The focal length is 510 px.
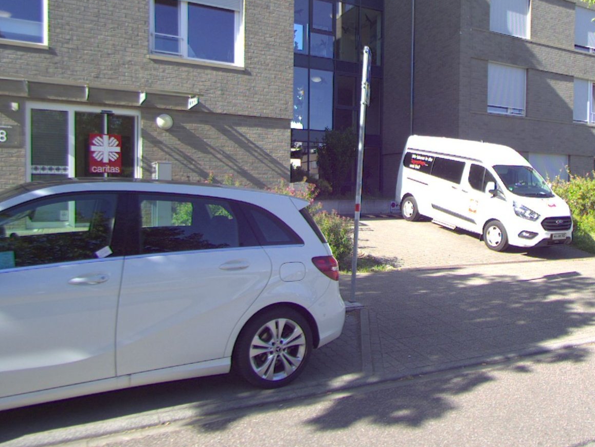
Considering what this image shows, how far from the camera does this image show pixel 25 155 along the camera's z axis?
10.7 metres

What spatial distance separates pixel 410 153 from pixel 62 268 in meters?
11.7

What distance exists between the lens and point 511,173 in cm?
1273

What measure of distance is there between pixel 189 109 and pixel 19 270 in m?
8.76

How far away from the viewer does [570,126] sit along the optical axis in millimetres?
19235

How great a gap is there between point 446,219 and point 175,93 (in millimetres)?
7130

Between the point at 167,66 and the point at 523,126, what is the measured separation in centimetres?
1333

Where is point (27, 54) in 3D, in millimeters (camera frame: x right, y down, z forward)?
(-5153, -3147, 10447)

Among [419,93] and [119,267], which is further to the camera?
[419,93]

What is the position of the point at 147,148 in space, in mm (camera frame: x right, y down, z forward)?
(-3182, -1568, 11371)

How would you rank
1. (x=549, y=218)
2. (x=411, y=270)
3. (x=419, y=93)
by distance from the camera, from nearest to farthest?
(x=411, y=270) < (x=549, y=218) < (x=419, y=93)

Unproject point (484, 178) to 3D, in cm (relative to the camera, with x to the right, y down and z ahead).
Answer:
(432, -99, 1123)

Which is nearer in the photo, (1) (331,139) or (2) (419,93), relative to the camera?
(1) (331,139)

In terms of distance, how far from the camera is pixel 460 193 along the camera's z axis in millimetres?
12078

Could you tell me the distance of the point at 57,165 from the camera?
10922mm

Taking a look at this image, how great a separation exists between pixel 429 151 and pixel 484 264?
4704 millimetres

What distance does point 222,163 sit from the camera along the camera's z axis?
475 inches

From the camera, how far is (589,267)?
30.2 ft

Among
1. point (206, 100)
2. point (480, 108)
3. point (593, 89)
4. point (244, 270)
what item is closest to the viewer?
point (244, 270)

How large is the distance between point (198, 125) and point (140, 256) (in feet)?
28.0

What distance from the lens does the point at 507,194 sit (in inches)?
429

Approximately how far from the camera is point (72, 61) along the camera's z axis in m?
10.7

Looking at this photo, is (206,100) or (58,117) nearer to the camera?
(58,117)
